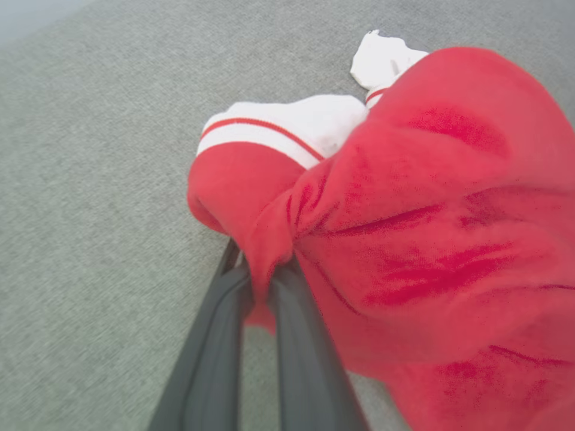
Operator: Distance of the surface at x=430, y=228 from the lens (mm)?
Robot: 97 millimetres
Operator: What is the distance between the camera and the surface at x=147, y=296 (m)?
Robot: 0.144 metres
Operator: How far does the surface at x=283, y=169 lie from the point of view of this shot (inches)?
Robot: 3.9 inches
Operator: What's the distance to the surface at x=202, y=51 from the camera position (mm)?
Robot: 209 millimetres
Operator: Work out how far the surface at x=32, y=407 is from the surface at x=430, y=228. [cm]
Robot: 18.2 centimetres
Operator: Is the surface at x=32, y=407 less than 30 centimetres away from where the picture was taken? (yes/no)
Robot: yes
